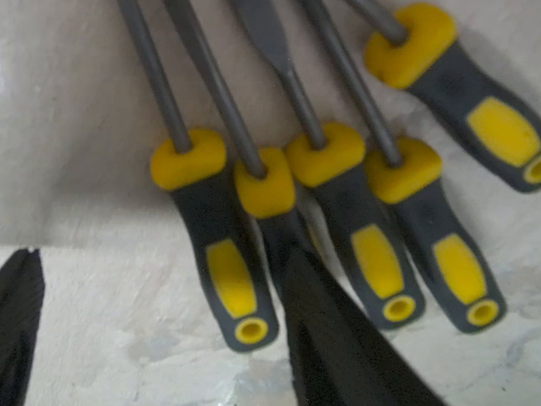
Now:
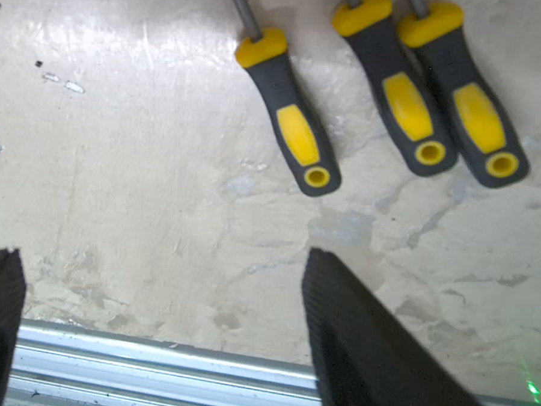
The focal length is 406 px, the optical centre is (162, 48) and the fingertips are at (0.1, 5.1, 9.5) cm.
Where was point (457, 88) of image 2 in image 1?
[436, 240]
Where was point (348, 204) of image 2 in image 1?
[283, 351]
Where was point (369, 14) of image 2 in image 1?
[337, 160]
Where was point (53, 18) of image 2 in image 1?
out of view
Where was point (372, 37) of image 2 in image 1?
[340, 186]
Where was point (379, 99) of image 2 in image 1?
[343, 251]
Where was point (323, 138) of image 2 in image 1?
[262, 281]
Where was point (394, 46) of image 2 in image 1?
[365, 196]
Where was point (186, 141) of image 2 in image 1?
[87, 303]
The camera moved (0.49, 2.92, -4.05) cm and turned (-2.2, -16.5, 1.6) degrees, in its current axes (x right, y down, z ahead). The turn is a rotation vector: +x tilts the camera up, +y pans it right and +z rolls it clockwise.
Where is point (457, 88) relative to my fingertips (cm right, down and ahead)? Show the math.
In image 1: (436, 240)
Lens distortion: small
Corrected for the turn = (436, 240) rotated by (2.2, 16.5, -1.6) degrees = (653, 264)
Shift in x = 653 - 457 = 196 px
Pixels from centre = 653 - 162 = 491 px
Depth = (focal length * move right - pixels from centre * move ahead) / shift = (406 * 0.49 - 491 * (-4.05)) / 196 = (198.94 - (-1988.55)) / 196 = 2187.49 / 196 = 11.2 cm
Right of the camera = (x - centre x) * depth / focal length = (457 - 162) * 11.2 / 406 = 8.1 cm
Down from the camera = (y - centre y) * depth / focal length = (88 - 48) * 11.2 / 406 = 1.1 cm
From the fingertips = (right, down, depth) - fingertips = (8.1, 1.1, 11.2) - (0.1, 5.1, 9.5) = (8.0, -4.0, 1.7) cm
Between the fingers? no
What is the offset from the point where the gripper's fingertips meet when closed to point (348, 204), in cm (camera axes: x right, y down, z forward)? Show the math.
In image 1: (283, 351)
Lens distortion: small
Corrected for the turn = (283, 351) rotated by (2.2, 16.5, -1.6) degrees = (430, 363)
Shift in y = 363 - 204 = 159 px
Pixels from centre = 363 - 48 = 315 px
Depth = (focal length * move down - pixels from centre * move ahead) / shift = (406 * 2.92 - 315 * (-4.05)) / 159 = (1185.52 - (-1275.75)) / 159 = 2461.27 / 159 = 15.5 cm
Right of the camera ≈ 7.1 cm
Down from the camera ≈ 5.6 cm
From the fingertips = (right, down, depth) - fingertips = (7.1, 5.6, 15.5) - (0.1, 5.1, 9.5) = (7.0, 0.5, 6.0) cm
Between the fingers? no
